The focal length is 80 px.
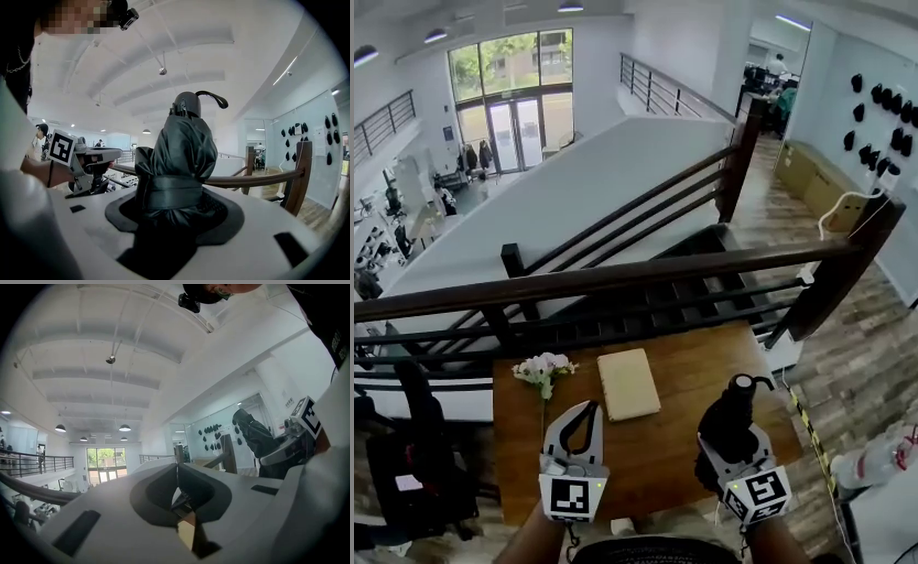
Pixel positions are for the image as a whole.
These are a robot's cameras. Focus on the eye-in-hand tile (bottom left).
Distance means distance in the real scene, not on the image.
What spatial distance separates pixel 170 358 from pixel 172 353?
0.719ft

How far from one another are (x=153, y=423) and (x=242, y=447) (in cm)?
366.4

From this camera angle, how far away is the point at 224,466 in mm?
948

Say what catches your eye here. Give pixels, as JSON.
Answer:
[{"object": "umbrella", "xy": [254, 437]}]

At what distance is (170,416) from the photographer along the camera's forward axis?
2473mm

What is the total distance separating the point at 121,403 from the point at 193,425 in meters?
3.693

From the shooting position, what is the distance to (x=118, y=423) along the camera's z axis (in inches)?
188.97

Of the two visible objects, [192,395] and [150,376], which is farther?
[150,376]

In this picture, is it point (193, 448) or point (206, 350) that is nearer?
point (206, 350)

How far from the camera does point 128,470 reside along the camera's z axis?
206.27 inches

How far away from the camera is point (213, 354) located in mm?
1239

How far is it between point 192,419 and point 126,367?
11.360 ft

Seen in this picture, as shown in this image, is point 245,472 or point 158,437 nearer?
point 245,472

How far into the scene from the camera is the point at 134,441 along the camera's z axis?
18.965 feet

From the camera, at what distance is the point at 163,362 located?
2.130m

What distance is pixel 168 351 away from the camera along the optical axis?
183.5 centimetres

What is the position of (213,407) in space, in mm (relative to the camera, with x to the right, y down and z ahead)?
(1523, -646, 3114)

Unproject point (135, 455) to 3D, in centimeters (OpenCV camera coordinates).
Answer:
(-308.0, 250.5, 572.8)
